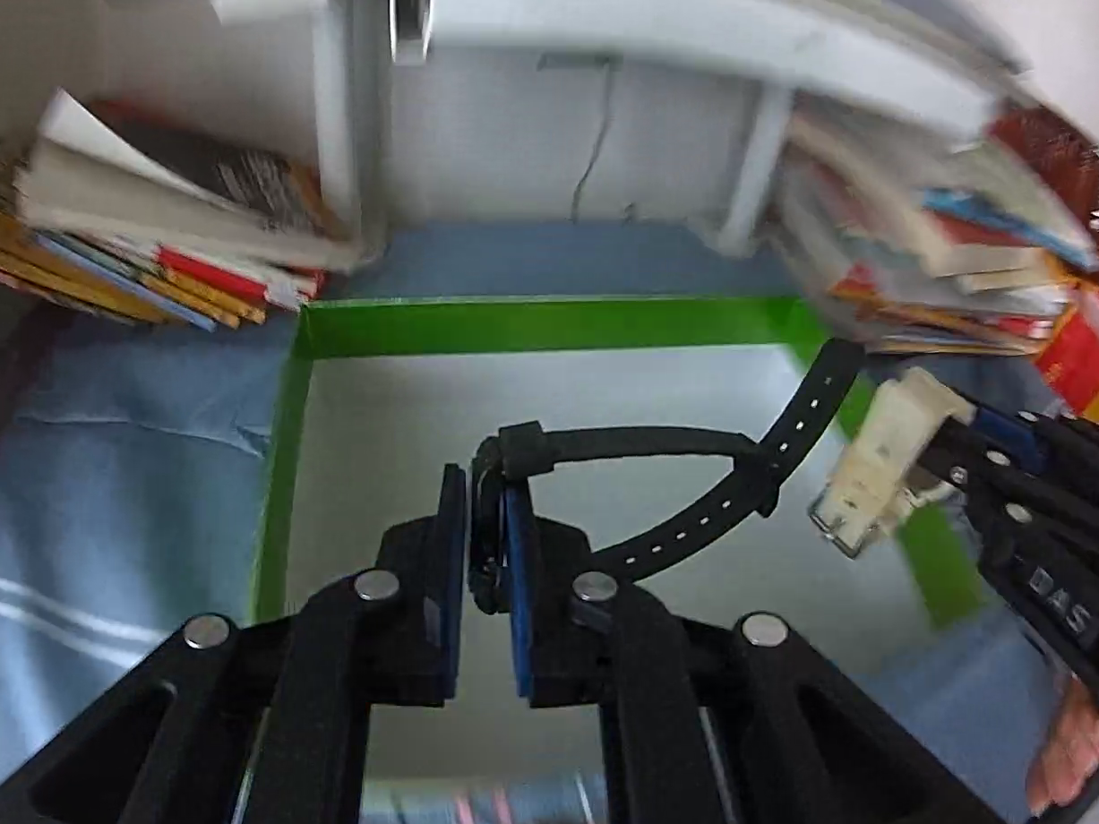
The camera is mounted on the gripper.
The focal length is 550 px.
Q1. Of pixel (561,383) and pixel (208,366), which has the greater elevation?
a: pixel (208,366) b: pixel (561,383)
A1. b

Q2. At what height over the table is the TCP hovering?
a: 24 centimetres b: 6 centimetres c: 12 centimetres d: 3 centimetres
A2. c

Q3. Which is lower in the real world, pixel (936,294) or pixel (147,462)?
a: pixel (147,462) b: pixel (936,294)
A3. a

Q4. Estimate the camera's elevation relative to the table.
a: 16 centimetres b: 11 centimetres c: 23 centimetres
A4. c

